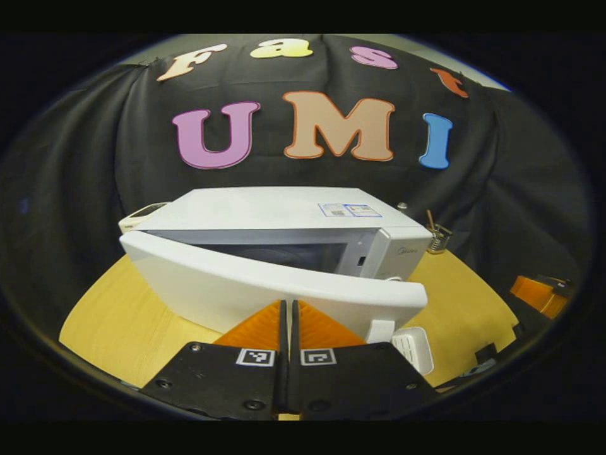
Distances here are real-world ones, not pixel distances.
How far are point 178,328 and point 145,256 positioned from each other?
226mm

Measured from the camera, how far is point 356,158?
583 mm

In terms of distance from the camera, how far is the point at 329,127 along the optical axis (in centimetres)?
53.0

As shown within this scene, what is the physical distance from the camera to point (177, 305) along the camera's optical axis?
0.245 metres

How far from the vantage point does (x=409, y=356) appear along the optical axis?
0.250 meters

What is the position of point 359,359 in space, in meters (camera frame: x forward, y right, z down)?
(0.069, 0.026, 0.065)

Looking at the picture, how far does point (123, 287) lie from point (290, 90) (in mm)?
787

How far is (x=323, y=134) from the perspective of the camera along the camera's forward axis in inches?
21.23

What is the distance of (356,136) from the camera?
1.795ft

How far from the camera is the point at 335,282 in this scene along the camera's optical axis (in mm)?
151

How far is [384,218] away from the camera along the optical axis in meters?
0.286

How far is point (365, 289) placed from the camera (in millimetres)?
145

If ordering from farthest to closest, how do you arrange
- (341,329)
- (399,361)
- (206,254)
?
(206,254), (341,329), (399,361)

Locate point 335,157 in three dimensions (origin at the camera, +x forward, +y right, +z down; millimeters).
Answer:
(577, 102, -243)

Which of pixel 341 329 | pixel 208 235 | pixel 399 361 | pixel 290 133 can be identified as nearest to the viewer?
pixel 399 361

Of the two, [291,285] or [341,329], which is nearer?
[341,329]

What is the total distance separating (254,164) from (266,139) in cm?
9.7

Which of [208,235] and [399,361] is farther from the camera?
[208,235]

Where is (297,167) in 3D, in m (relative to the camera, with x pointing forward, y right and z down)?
(0.587, -0.016, -0.205)

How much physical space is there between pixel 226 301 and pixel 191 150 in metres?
0.602

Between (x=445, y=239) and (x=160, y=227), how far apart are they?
31.43 inches

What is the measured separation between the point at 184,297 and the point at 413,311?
0.257 metres

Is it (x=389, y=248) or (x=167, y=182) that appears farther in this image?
(x=167, y=182)
